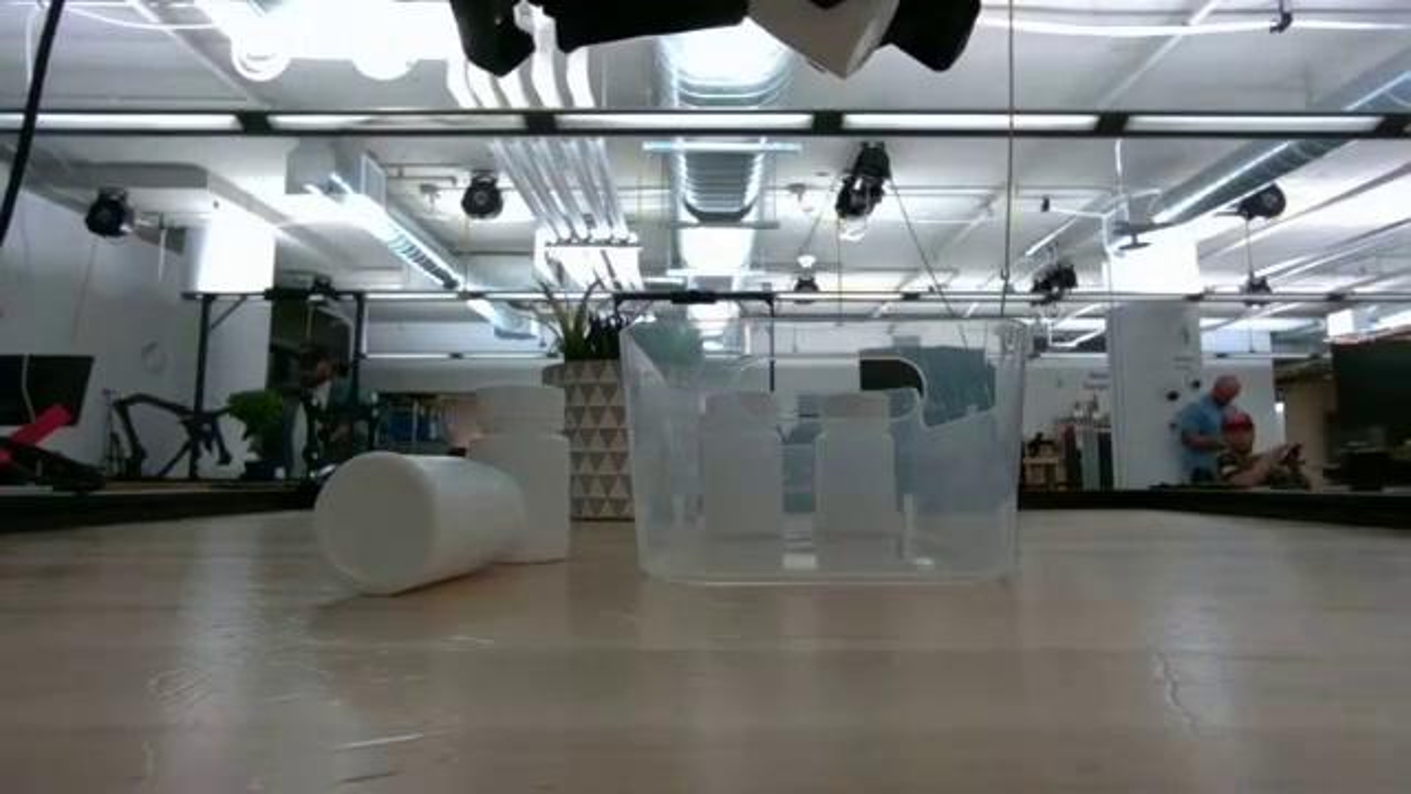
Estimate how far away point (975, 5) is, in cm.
34.6
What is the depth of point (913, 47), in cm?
38.0
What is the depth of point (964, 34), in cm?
35.3
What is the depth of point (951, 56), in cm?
36.2
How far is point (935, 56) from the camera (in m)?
0.379
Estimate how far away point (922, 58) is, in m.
0.380
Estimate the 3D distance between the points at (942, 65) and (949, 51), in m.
0.012
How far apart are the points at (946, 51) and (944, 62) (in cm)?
0.8
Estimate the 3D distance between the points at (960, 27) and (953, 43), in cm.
0.7
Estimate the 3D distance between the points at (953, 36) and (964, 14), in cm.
1.0
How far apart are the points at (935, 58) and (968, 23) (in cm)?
3.3
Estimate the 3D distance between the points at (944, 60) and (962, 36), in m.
0.017
